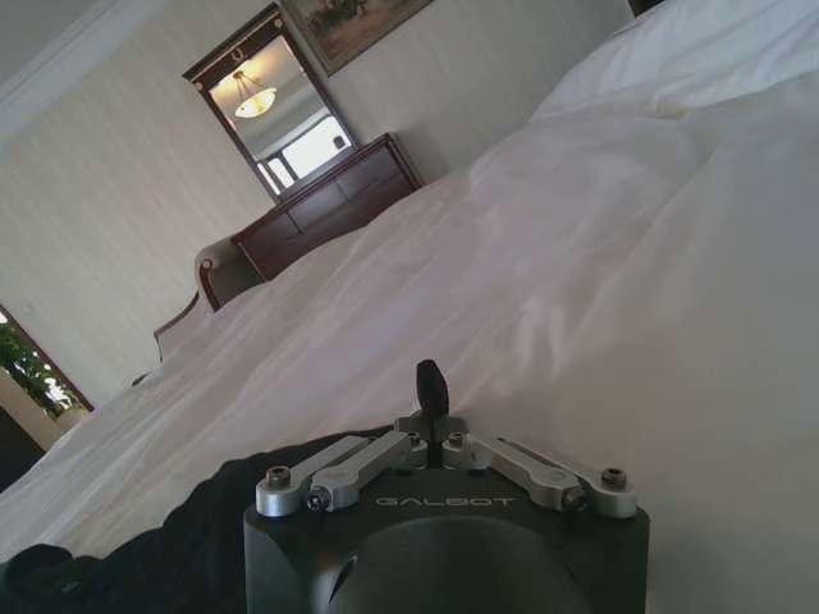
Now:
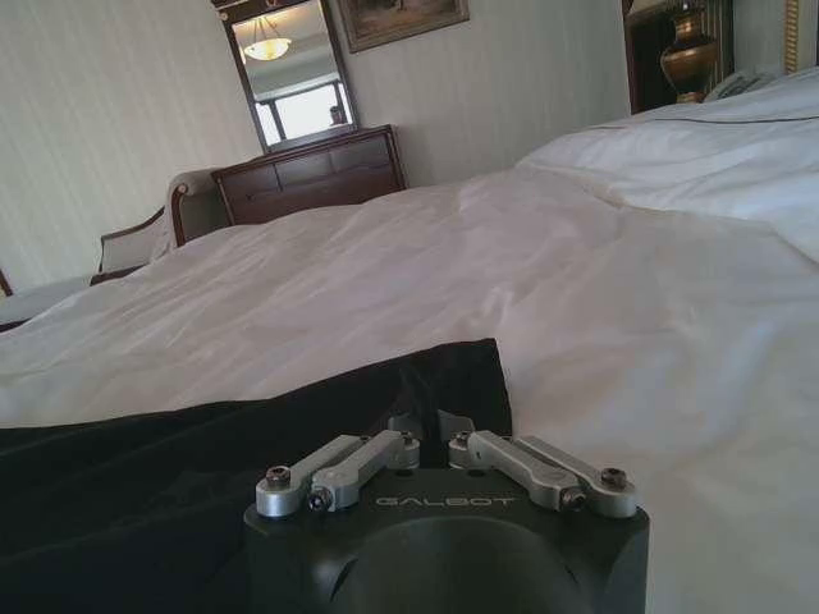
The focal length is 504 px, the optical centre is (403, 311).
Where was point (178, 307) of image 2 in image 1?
[152, 427]
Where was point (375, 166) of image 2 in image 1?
[387, 178]
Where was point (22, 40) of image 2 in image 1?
[35, 177]
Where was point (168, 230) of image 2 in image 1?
[207, 308]
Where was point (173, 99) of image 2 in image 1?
[178, 182]
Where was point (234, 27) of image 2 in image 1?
[213, 93]
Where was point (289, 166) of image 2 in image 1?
[302, 208]
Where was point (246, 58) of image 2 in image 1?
[236, 119]
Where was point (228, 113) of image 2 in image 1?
[232, 177]
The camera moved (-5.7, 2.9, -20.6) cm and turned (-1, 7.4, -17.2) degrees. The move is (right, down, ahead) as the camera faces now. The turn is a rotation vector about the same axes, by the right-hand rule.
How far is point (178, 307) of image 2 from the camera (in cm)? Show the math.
Match in image 1: (152, 427)
Lens distortion: small
Without the rotation = (152, 427) rotated by (1, -7.4, 17.2) degrees = (42, 331)
Disparity in x = 42 - 178 = -136 px
Pixels from centre = 42 - 403 = -361 px
Depth = (focal length * move right - pixels from centre * move ahead) / disparity = (504 * (-5.7) - (-361) * (-20.6)) / (-136) = (-2872.8 - 7436.6) / (-136) = -10309.4 / (-136) = 75.8 cm
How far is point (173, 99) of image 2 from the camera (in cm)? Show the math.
Match in image 1: (178, 182)
Lens distortion: small
Without the rotation = (178, 182) rotated by (1, -7.4, 17.2) degrees = (149, 89)
Disparity in x = 149 - 173 = -24 px
Pixels from centre = 149 - 403 = -254 px
Depth = (focal length * move right - pixels from centre * move ahead) / disparity = (504 * (-5.7) - (-254) * (-20.6)) / (-24) = (-2872.8 - 5232.4) / (-24) = -8105.2 / (-24) = 337.7 cm
